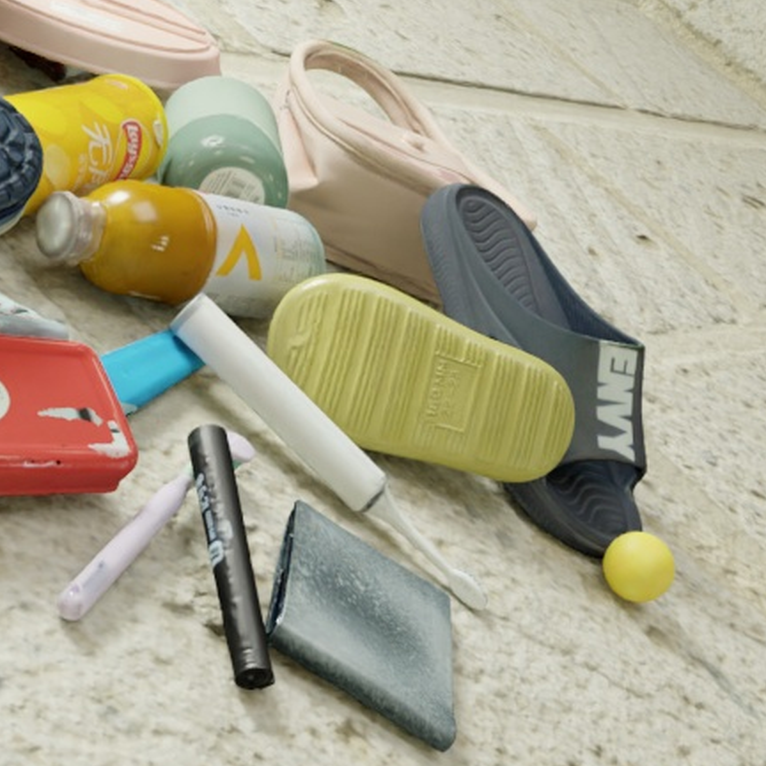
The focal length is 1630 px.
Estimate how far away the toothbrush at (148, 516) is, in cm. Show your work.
Edges: (57, 612), (244, 438)
Actual span across the line of sight: about 11.6 cm
Span in pixels = sqrt((244 - 57)^2 + (612 - 438)^2) = 255 px
Depth = focal length * actual span / span in pixels = 1630 * 11.6 / 255 = 74.1 cm
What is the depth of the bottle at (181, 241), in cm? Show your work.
Edges: (35, 215), (327, 270)
Actual span across the line of sight: about 17.0 cm
Span in pixels = sqrt((327 - 35)^2 + (270 - 215)^2) = 297 px
Depth = focal length * actual span / span in pixels = 1630 * 17.0 / 297 = 93.3 cm
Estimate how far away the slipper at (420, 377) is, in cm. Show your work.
Edges: (271, 317), (564, 457)
Actual span across the line of sight: about 18.9 cm
Span in pixels = sqrt((564 - 271)^2 + (457 - 317)^2) = 325 px
Depth = focal length * actual span / span in pixels = 1630 * 18.9 / 325 = 94.8 cm
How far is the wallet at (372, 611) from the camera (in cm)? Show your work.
Edges: (296, 503), (445, 750)
Actual span across the line of sight: about 13.7 cm
Span in pixels = sqrt((445 - 296)^2 + (750 - 503)^2) = 288 px
Depth = focal length * actual span / span in pixels = 1630 * 13.7 / 288 = 77.5 cm
